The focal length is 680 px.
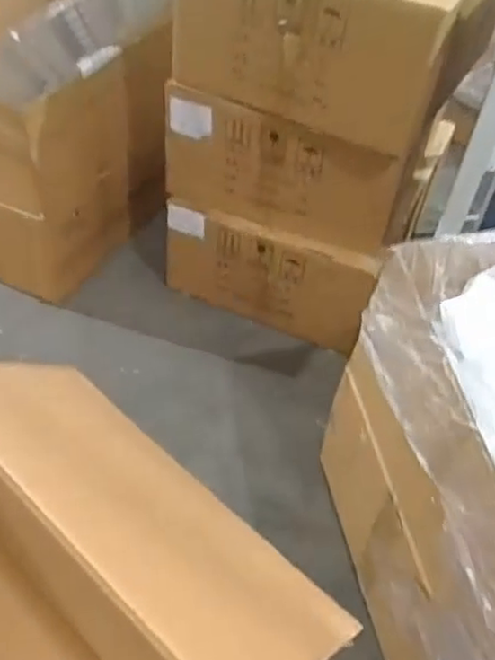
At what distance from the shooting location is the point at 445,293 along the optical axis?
101.0cm

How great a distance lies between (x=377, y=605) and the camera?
3.495ft

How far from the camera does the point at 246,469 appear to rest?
4.373 feet

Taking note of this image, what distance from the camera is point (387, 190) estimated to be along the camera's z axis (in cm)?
131.2

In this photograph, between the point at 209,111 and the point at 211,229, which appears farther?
the point at 211,229

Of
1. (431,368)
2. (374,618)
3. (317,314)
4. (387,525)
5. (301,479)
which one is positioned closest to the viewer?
(431,368)

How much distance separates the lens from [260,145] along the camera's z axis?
133.1 centimetres

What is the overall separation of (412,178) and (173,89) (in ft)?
1.956

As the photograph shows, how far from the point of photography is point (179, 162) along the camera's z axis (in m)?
1.424

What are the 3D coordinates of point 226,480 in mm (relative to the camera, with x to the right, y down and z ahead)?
(-41, 299, 1332)

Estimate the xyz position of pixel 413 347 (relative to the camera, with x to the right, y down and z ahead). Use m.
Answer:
(0.209, 0.023, 0.867)

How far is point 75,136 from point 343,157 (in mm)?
553

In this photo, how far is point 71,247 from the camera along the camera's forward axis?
1613 mm

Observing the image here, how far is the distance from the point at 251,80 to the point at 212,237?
35.5cm

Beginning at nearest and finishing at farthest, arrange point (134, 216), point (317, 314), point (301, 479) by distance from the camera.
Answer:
point (301, 479)
point (317, 314)
point (134, 216)

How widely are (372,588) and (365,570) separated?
3.7cm

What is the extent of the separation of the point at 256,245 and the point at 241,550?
867 millimetres

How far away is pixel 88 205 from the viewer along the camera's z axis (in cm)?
155.6

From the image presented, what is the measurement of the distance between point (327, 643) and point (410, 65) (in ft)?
2.893

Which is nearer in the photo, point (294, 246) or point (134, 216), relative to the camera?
point (294, 246)

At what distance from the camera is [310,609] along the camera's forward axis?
0.663m

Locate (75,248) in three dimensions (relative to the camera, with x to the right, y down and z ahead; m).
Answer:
(-0.412, -0.195, 1.623)

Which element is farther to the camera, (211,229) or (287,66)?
(211,229)
